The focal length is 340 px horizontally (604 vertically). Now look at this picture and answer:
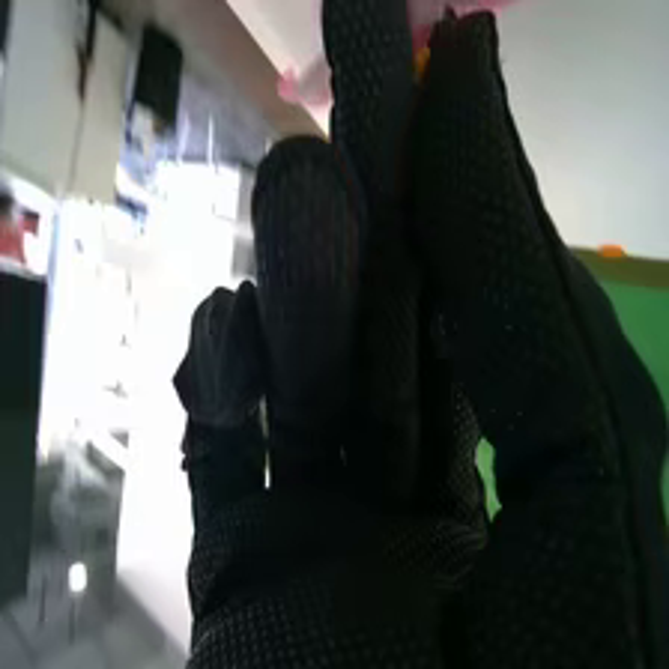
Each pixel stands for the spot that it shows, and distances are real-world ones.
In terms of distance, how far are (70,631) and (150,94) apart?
9.581ft

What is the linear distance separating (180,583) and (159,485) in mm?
515

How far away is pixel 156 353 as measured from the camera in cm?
302.0

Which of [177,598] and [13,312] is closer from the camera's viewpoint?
[13,312]

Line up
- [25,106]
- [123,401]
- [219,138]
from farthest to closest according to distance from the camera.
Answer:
[123,401] > [219,138] > [25,106]

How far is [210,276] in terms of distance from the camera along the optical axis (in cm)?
284.1

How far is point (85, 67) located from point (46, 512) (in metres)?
3.65

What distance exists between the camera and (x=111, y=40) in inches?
67.75

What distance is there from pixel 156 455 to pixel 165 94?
75.53 inches

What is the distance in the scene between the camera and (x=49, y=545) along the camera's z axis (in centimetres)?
358.3

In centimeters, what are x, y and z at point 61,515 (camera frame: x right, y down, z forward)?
(-319.4, 119.2, 386.1)

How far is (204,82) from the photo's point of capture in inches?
81.43

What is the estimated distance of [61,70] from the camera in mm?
1565

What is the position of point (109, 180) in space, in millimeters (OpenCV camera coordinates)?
(-1195, -445, 1749)

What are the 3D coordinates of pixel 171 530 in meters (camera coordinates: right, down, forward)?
(-1.410, 0.948, 2.850)

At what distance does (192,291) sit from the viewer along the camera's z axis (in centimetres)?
289.8

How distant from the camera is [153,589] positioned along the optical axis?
113.56 inches

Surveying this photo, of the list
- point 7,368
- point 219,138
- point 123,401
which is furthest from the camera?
point 123,401

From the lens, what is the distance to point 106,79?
1707mm

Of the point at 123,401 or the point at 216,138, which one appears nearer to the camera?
the point at 216,138

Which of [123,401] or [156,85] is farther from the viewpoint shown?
[123,401]

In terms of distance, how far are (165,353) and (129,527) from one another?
0.97 metres

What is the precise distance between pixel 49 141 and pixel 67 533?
3290 millimetres
